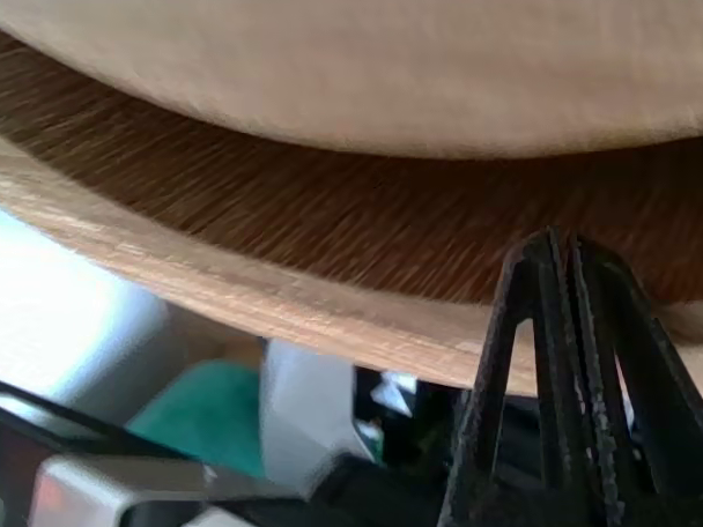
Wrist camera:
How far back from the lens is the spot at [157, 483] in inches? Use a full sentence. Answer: The distance from the camera to the spot at [157, 483] is 16.5 in.
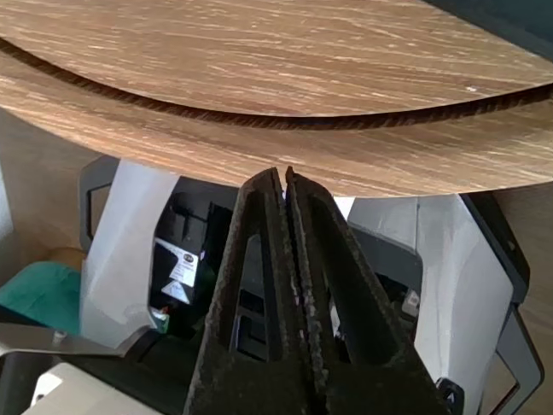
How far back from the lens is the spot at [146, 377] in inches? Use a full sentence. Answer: The distance from the camera to the spot at [146, 377] is 16.8 in.
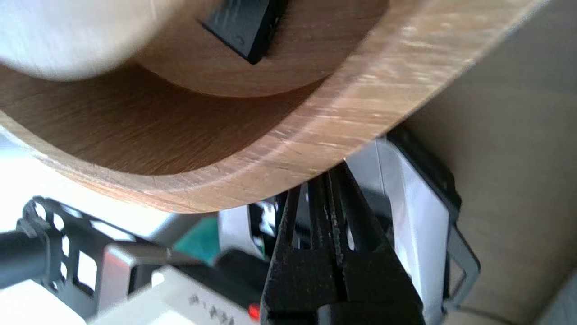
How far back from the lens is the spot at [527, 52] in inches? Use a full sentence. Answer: The distance from the camera to the spot at [527, 52] is 19.2 in.
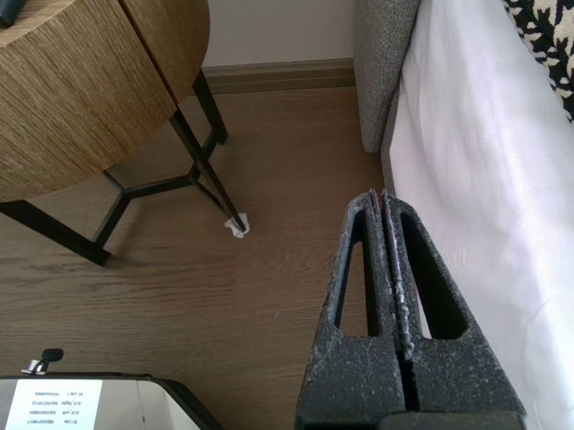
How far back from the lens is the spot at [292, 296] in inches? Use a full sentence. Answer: The distance from the camera to the spot at [292, 296] is 31.2 in.
